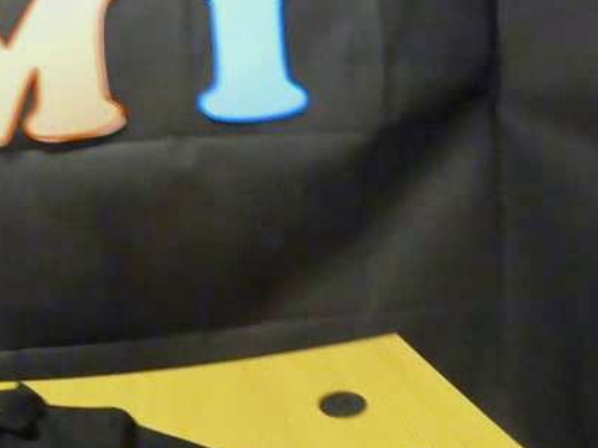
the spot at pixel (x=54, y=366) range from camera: 0.75 m
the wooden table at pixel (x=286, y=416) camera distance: 0.43 m
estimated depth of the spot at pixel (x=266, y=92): 0.77 m
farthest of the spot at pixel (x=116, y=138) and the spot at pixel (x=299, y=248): the spot at pixel (x=299, y=248)
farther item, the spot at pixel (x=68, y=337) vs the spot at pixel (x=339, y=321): the spot at pixel (x=339, y=321)
